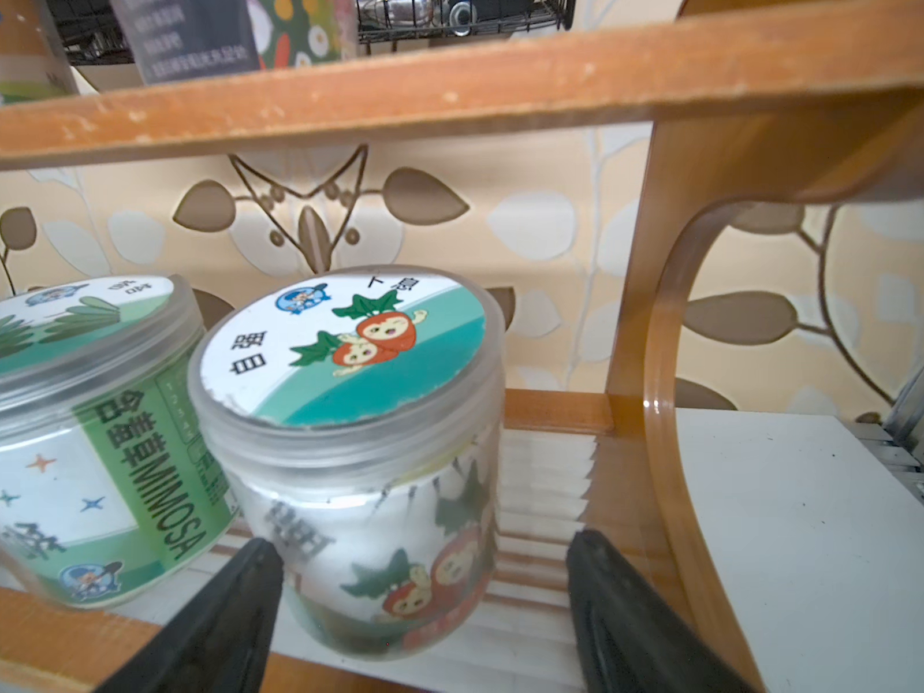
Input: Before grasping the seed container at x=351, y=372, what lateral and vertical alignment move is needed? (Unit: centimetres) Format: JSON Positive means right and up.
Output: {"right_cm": -1.6, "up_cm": 4.0}
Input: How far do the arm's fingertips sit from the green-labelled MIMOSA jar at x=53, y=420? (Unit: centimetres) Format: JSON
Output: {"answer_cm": 10.4}
